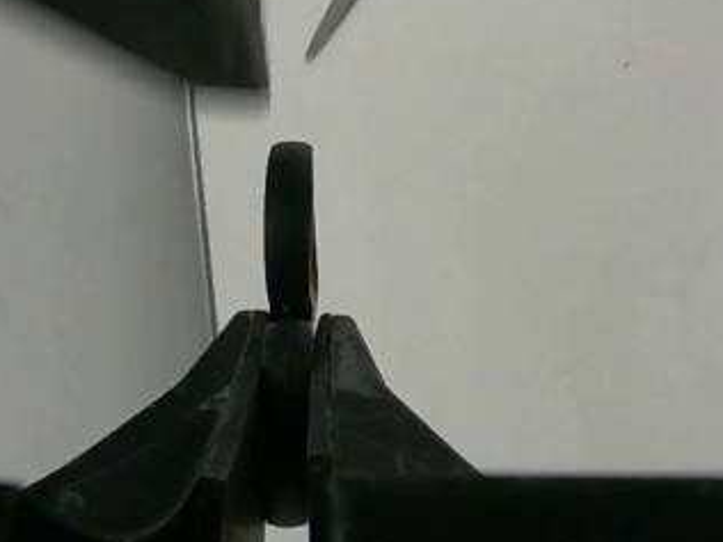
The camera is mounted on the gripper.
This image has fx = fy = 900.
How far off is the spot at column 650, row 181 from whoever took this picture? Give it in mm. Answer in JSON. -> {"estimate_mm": 337}
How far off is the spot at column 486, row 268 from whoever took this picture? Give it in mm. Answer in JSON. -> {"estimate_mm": 412}
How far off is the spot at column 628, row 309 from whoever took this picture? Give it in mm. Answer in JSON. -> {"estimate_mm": 352}
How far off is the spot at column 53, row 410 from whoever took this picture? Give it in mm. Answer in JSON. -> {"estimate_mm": 633}
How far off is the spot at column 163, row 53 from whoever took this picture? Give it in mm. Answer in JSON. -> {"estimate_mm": 110}
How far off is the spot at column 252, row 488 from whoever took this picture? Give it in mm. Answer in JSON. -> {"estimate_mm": 116}
